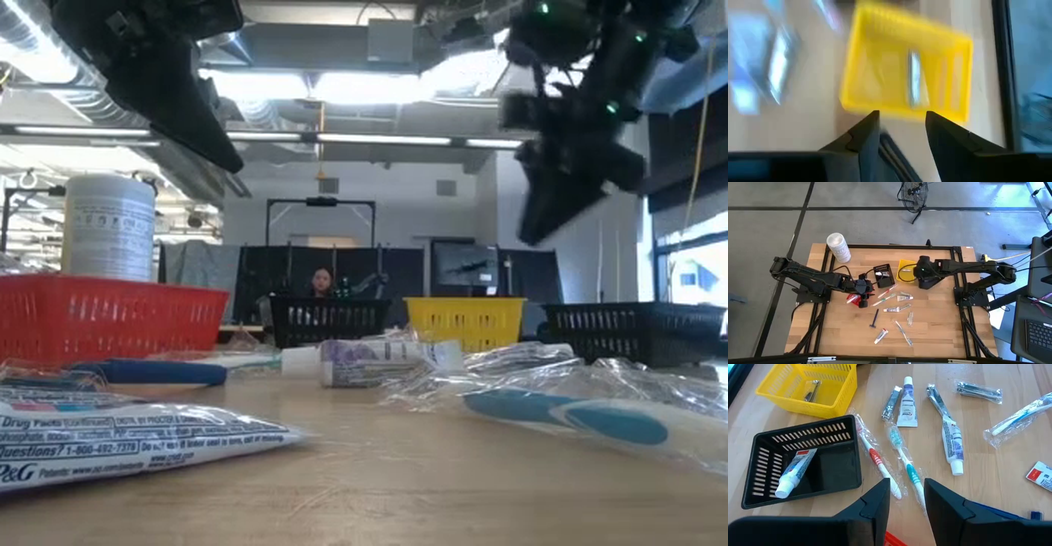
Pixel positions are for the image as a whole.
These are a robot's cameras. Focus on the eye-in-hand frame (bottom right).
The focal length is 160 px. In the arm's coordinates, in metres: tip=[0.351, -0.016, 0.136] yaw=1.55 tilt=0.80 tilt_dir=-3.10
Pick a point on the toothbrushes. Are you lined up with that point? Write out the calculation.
Toothbrushes: pixel (912, 473)
Spot straight below the gripper: (904, 512)
Offset right in the picture ≈ 0.014 m
Offset up in the picture ≈ 0.054 m
Picture right, in the arm's axes = (cos(yaw), sin(yaw)) = (cos(1.55), sin(1.55)) = (0.021, 1.000)
Picture up, in the arm's axes = (-sin(yaw), cos(yaw)) = (-1.000, 0.021)
Move = offset right × picture right + offset up × picture up = 0.014 × (0.021, 1.000) + 0.054 × (-1.000, 0.021) = (-0.054, 0.015) m
New position = tip + move = (0.351, -0.016) + (-0.054, 0.015) = (0.297, -0.001) m
Distance to move = √((-0.054)² + 0.015²) = 0.056 m
Lined up (within 0.02 m)? 0.056 ≥ 0.02, so no
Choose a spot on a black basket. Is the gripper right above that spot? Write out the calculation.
Black basket: pixel (803, 467)
Spot straight below the gripper: (904, 512)
Offset right in the picture ≈ -0.147 m
Offset up in the picture ≈ 0.059 m
Picture right, in the arm's axes = (cos(yaw), sin(yaw)) = (cos(1.55), sin(1.55)) = (0.021, 1.000)
Picture up, in the arm's axes = (-sin(yaw), cos(yaw)) = (-1.000, 0.021)
Move = offset right × picture right + offset up × picture up = -0.147 × (0.021, 1.000) + 0.059 × (-1.000, 0.021) = (-0.062, -0.146) m
New position = tip + move = (0.351, -0.016) + (-0.062, -0.146) = (0.289, -0.162) m
Distance to move = √((-0.062)² + (-0.146)²) = 0.159 m
Lined up (within 0.02 m)? 0.159 ≥ 0.02, so no
